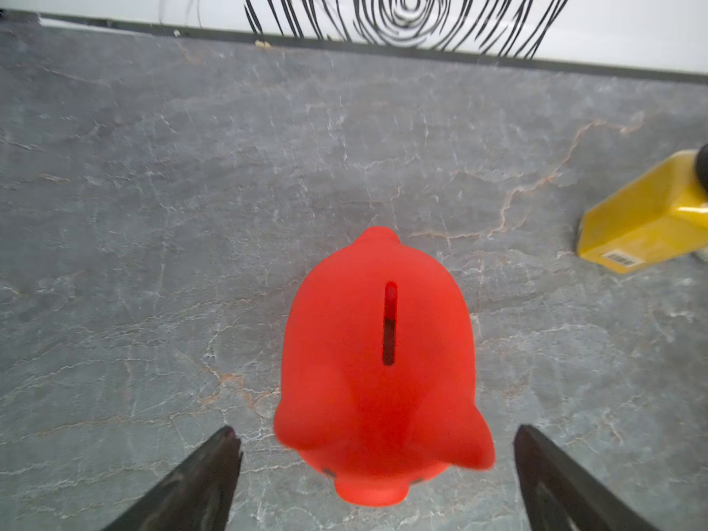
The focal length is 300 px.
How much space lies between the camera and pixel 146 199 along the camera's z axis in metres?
0.254

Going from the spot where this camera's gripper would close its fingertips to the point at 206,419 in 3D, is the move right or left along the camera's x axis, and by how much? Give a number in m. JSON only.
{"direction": "left", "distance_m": 0.106}

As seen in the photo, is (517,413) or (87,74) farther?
(87,74)

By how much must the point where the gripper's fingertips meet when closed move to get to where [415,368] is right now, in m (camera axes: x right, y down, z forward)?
(0.018, -0.013, 0.022)

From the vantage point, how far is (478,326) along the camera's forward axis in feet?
0.719

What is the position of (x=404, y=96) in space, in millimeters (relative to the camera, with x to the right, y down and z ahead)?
(48, -150, 279)

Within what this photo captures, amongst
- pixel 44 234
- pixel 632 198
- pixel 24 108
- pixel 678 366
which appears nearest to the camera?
pixel 632 198

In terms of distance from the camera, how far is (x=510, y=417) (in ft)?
0.660

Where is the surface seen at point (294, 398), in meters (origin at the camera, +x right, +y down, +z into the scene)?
(-0.022, 0.047, 0.114)

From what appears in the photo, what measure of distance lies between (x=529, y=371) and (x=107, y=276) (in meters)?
0.321

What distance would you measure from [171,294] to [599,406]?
323 millimetres

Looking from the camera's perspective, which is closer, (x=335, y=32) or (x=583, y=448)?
(x=583, y=448)

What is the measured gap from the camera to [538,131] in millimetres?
266

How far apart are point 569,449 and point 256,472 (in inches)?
8.38

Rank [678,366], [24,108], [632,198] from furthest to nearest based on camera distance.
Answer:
1. [24,108]
2. [678,366]
3. [632,198]

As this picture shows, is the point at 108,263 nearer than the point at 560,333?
No

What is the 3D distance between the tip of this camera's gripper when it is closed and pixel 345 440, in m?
0.018

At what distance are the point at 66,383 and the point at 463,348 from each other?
0.262 m

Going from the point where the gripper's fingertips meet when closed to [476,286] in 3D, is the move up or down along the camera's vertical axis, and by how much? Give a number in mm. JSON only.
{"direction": "up", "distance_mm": 35}

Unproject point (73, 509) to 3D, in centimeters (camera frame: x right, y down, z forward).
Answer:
(-17.2, 14.2, 19.6)

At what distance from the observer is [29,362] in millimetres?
221

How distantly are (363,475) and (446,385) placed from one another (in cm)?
4.4

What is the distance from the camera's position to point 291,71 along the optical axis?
0.948 ft

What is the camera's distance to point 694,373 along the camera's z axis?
0.672ft

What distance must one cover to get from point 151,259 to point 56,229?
0.079m

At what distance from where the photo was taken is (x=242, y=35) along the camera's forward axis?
0.318m

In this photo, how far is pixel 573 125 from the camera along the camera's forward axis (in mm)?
267
